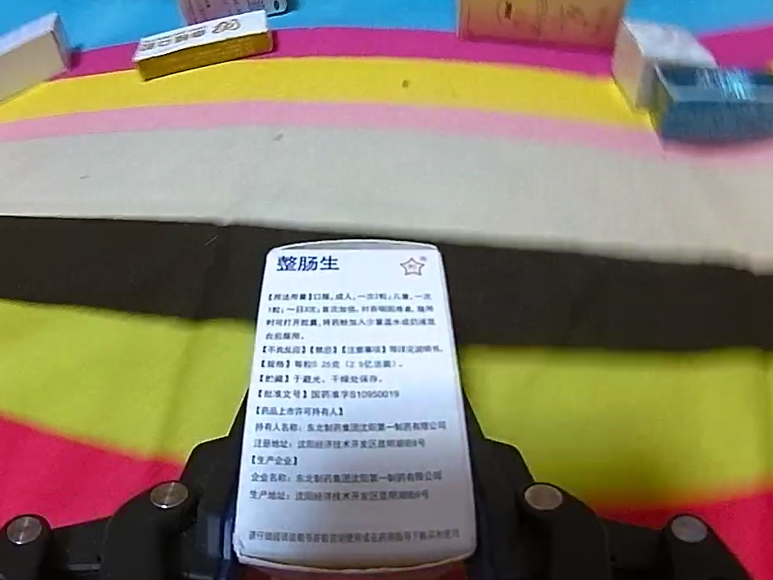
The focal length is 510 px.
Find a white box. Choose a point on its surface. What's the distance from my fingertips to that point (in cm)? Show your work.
Where the fingertips would meet: pixel (356, 405), depth ~ 12.9 cm
White box: pixel (354, 399), depth ~ 8.8 cm
Ahead = object depth - fingertip depth = 8.8 - 12.9 = -4.1 cm
Right of the fingertips ~ -0.1 cm
Down from the fingertips ~ -1.3 cm
Straight-line distance = sqrt(ahead**2 + right**2 + down**2) = sqrt((-4.1)**2 + (-0.1)**2 + (-1.3)**2) = 4.3 cm
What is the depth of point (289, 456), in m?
0.081
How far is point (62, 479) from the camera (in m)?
0.119
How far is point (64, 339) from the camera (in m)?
0.150
